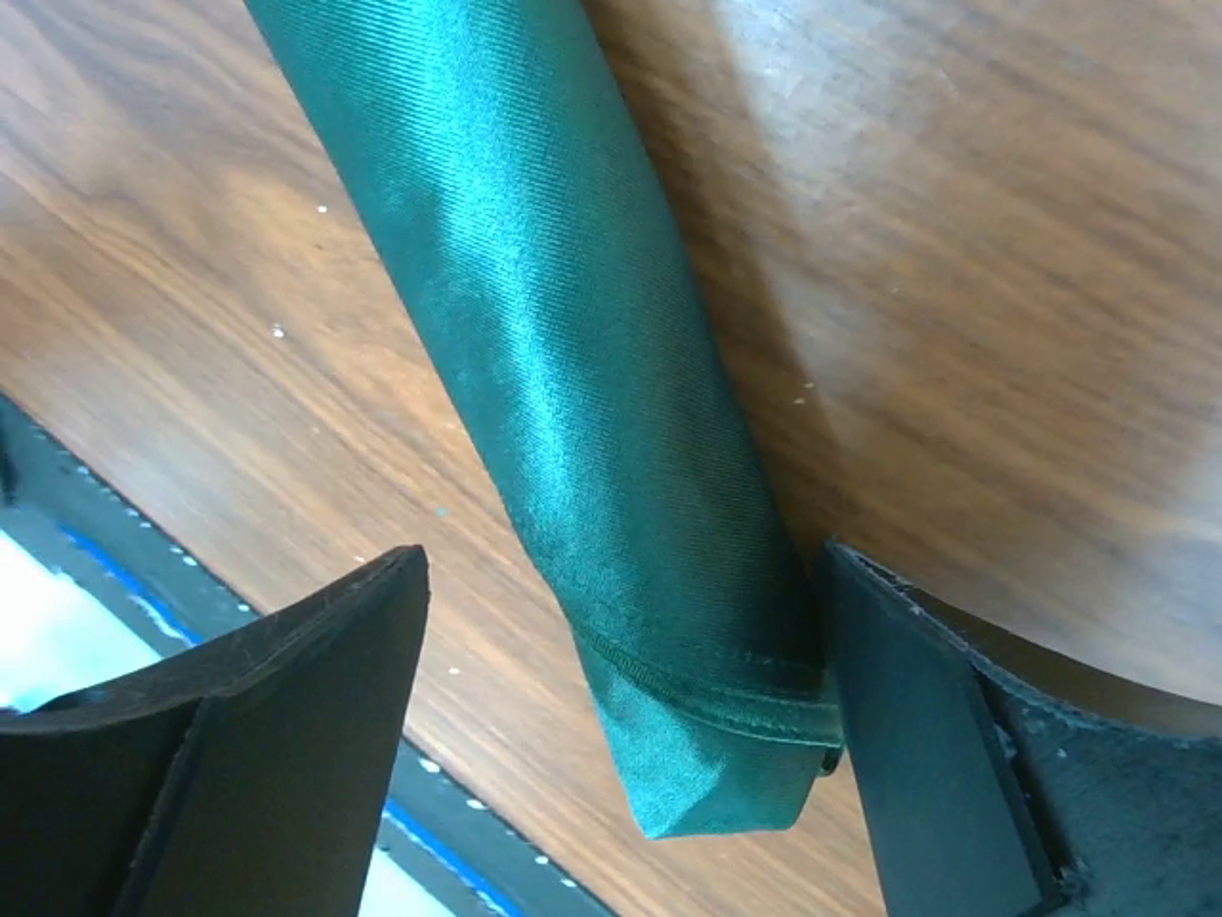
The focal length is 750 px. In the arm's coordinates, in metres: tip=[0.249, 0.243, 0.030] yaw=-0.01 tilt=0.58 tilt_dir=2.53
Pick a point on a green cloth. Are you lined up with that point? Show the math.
Green cloth: at (472, 123)
Where the gripper would land: (619, 560)
Error right in the picture ~ -0.016 m
Error up in the picture ~ 0.080 m
Picture right, in the arm's axes = (cos(yaw), sin(yaw)) = (cos(-0.01), sin(-0.01)) = (1.000, -0.010)
Picture up, in the arm's axes = (-sin(yaw), cos(yaw)) = (0.010, 1.000)
Move = error right * picture right + error up * picture up = -0.016 * (1.000, -0.010) + 0.080 * (0.010, 1.000) = (-0.015, 0.080) m
Goal = tip + move = (0.249, 0.243) + (-0.015, 0.080) = (0.234, 0.323) m
Distance to move = sqrt((-0.015)**2 + 0.080**2) = 0.081 m
Lined up (within 0.02 m)? 0.081 >= 0.02, so no
